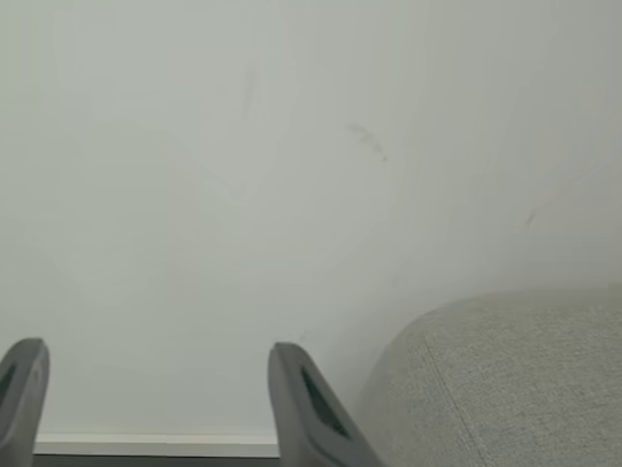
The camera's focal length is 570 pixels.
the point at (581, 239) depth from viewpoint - 62.2 centimetres
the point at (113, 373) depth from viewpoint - 62.6 centimetres
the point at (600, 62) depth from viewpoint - 56.1 centimetres
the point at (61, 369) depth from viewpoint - 61.7 centimetres
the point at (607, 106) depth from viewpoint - 57.6 centimetres
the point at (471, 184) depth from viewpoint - 58.9 centimetres
